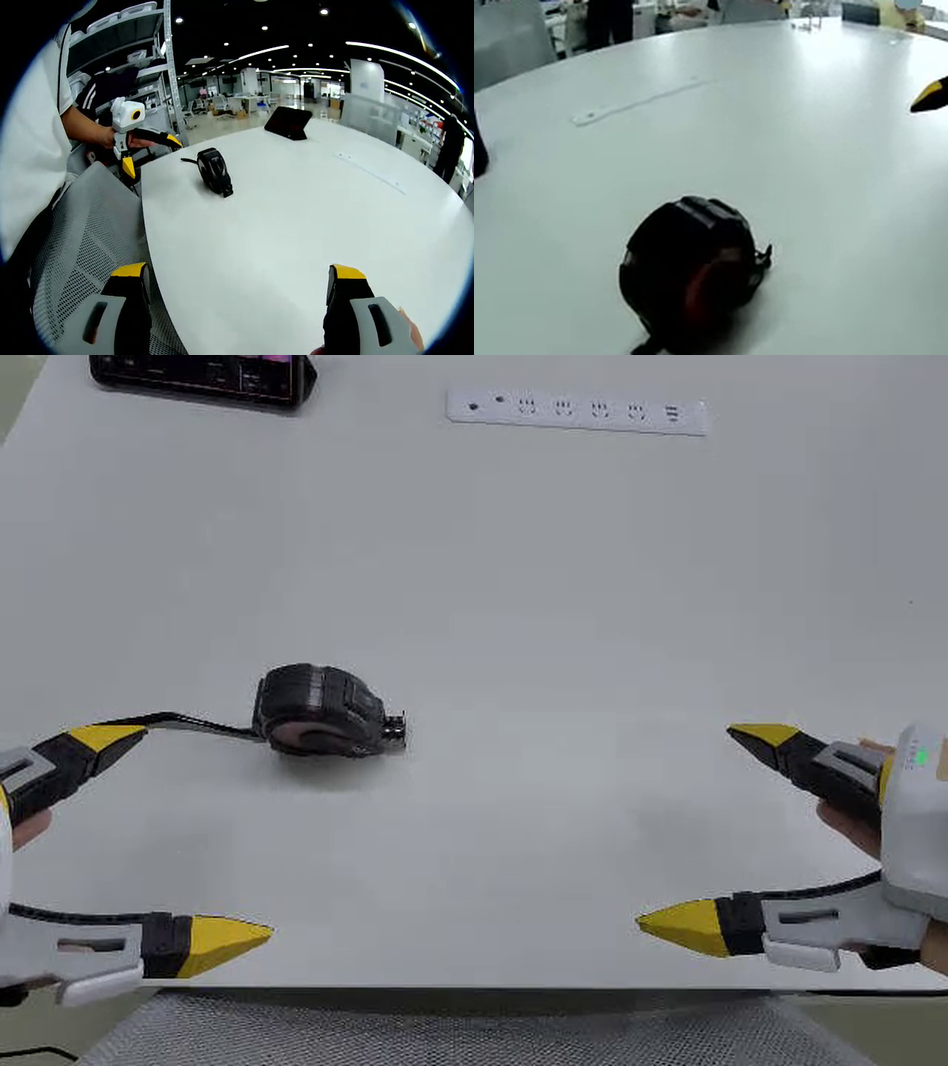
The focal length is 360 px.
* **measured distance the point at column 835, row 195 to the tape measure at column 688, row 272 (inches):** 9
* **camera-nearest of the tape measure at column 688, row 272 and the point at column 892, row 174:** tape measure at column 688, row 272
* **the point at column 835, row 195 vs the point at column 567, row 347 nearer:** point at column 567, row 347
